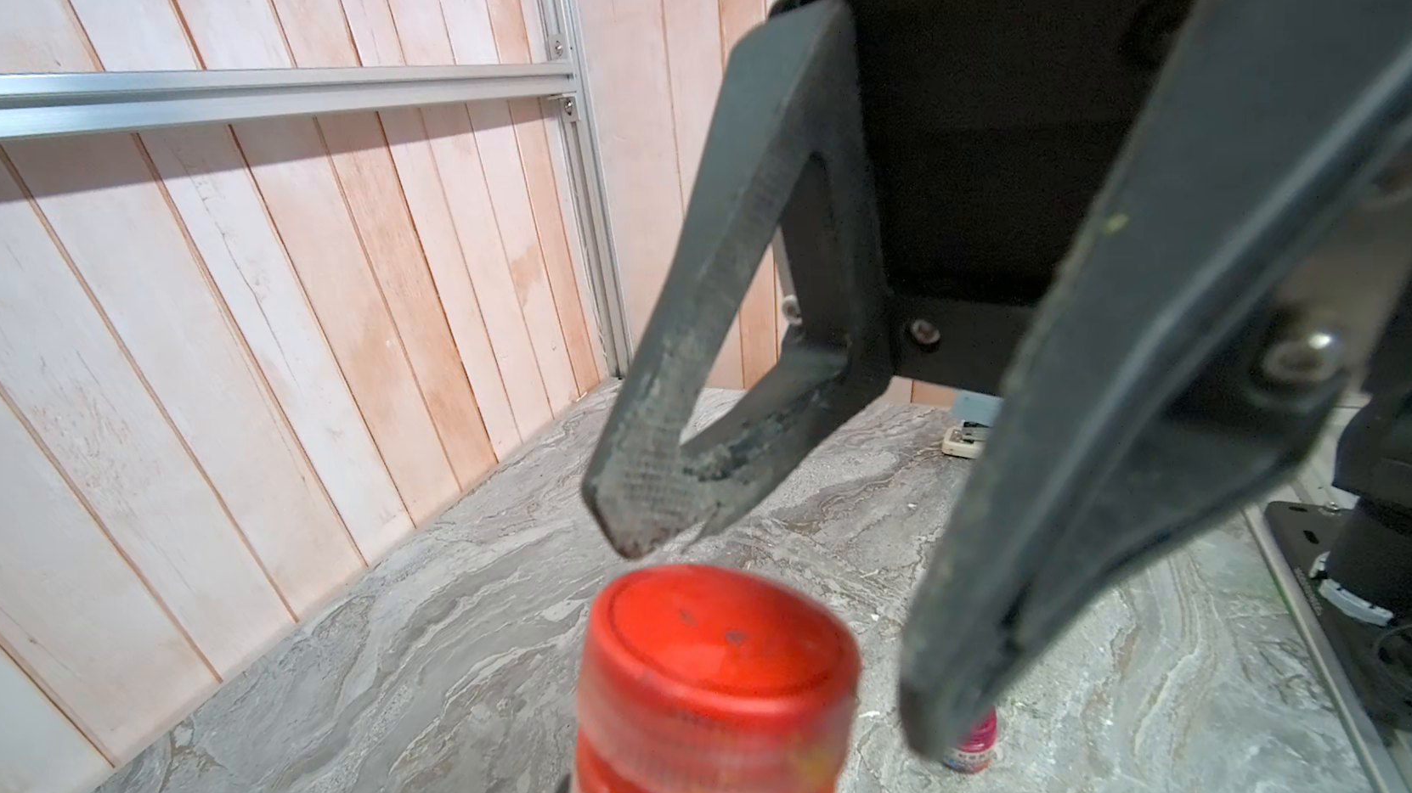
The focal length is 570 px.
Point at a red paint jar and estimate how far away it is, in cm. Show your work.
Position in the image: (718, 672)
Edges: (576, 753), (834, 789)
Span in pixels = √((834 − 576)² + (789 − 753)²) = 260 px
Real span ≈ 2.8 cm
Depth = focal length × real span ÷ span in pixels = 570 × 2.8 ÷ 260 = 6.1 cm
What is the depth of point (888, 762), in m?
0.326
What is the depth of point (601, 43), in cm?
67.9
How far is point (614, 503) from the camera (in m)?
0.075
